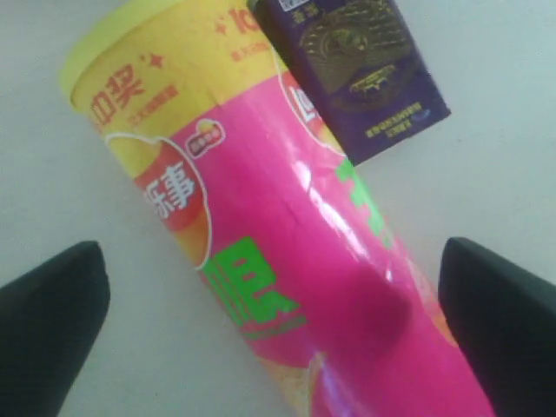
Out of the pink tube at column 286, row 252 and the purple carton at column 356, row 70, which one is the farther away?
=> The purple carton.
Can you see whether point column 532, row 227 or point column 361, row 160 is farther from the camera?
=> Point column 532, row 227.
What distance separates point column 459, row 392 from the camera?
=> Approx. 11.3 cm.
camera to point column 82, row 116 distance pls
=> Approx. 17.8 cm.
